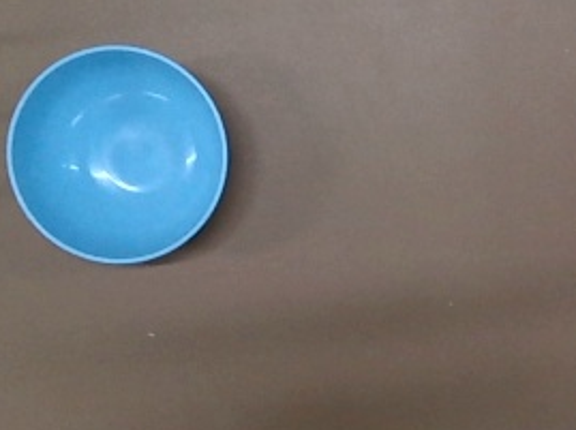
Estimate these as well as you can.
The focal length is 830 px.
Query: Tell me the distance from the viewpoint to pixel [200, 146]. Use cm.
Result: 55.4 centimetres
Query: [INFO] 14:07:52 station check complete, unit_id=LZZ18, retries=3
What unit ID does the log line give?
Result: LZZ18
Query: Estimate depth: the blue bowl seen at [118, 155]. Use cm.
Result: 56.7 centimetres
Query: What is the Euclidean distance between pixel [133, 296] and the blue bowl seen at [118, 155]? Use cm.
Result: 9.7 centimetres
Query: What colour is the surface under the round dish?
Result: The surface is a greyish brown.
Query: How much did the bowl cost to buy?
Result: Can't tell from the photo.
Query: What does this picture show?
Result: An empty blue bowl seen from above, sitting on a plain brownish surface.
